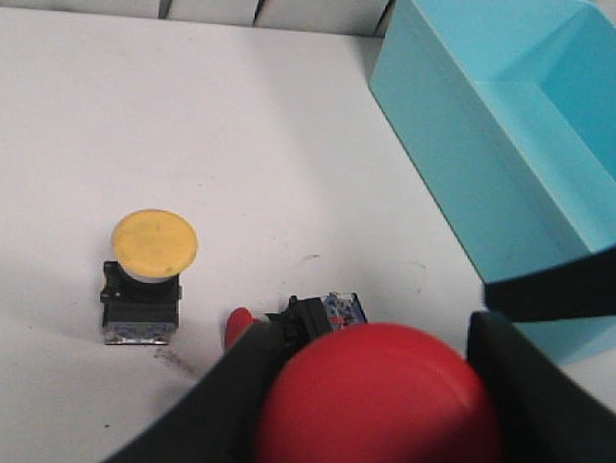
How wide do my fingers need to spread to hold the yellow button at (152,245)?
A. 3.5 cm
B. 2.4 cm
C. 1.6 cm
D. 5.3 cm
A

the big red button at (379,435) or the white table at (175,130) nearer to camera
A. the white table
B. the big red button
B

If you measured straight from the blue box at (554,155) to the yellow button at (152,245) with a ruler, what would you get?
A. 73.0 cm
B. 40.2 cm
B

